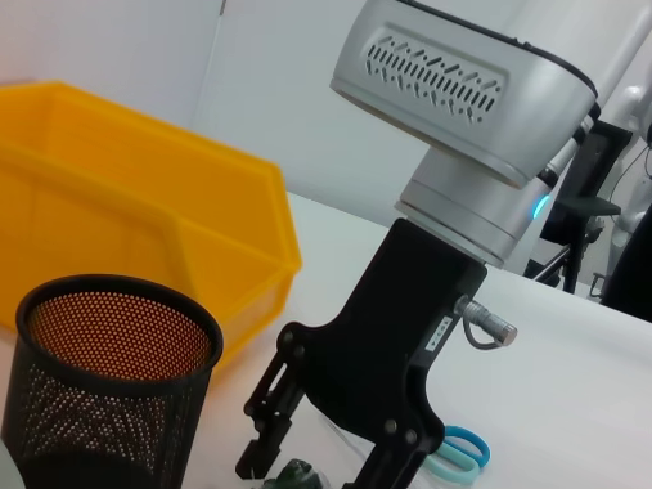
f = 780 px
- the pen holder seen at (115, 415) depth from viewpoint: 29.0 cm
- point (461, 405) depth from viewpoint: 54.1 cm
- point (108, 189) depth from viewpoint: 40.4 cm
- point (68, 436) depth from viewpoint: 29.4 cm
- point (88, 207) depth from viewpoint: 41.3 cm
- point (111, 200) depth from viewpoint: 40.6 cm
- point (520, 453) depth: 50.9 cm
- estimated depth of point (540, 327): 70.3 cm
